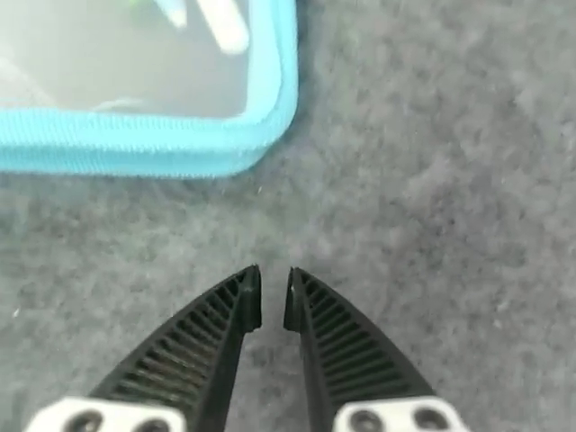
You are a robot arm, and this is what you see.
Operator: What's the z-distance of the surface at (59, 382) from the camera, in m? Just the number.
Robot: 0.125
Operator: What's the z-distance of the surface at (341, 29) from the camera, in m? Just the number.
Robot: 0.154
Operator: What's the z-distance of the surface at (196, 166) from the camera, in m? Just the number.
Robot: 0.129
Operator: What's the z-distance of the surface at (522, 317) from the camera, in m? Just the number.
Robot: 0.151
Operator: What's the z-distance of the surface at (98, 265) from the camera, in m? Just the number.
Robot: 0.130
